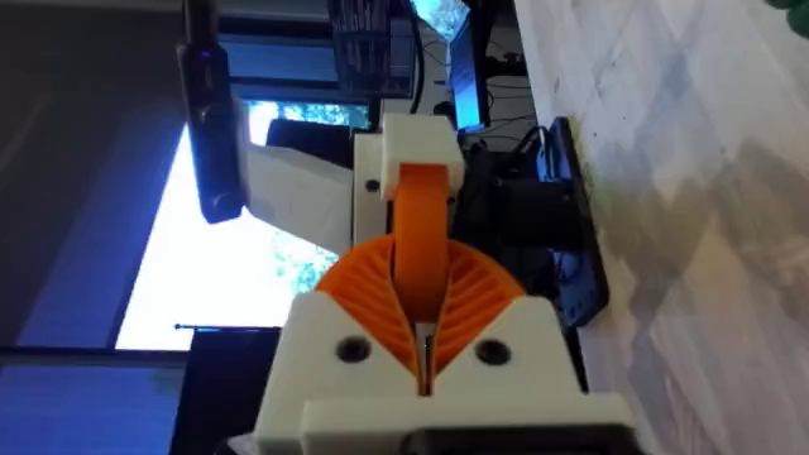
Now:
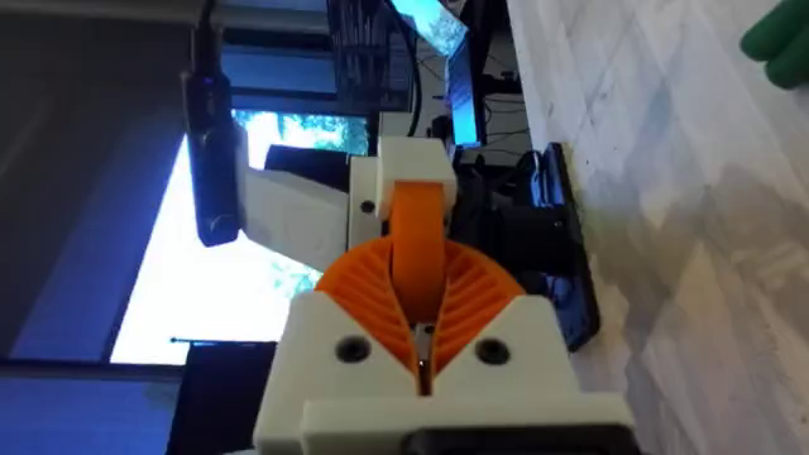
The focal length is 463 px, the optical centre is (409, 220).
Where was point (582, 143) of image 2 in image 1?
[589, 115]
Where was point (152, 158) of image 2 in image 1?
[152, 147]
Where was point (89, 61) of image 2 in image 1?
[87, 49]
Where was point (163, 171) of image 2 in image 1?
[164, 163]
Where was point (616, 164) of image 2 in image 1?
[626, 134]
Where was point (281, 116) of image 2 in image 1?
[281, 107]
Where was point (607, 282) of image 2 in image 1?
[615, 257]
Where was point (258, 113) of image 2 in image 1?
[258, 103]
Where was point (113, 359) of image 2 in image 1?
[118, 346]
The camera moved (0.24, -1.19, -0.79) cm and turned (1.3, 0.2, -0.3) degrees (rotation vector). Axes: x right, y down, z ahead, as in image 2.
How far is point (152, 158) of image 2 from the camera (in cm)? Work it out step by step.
In image 1: (152, 147)
Lens distortion: small
With the camera's turn undone = (152, 147) rotated by (-1.3, -0.2, 0.3) degrees = (151, 156)
Parallax in y = 156 - 158 = -2 px, too small to triangulate
Depth by eye: about 354.9 cm
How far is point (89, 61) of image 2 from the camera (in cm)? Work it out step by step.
In image 1: (87, 49)
Lens distortion: small
With the camera's turn undone = (87, 49) rotated by (-1.3, -0.2, 0.3) degrees = (88, 59)
Parallax in y = 59 - 61 = -2 px, too small to triangulate
Depth by eye: about 391.0 cm
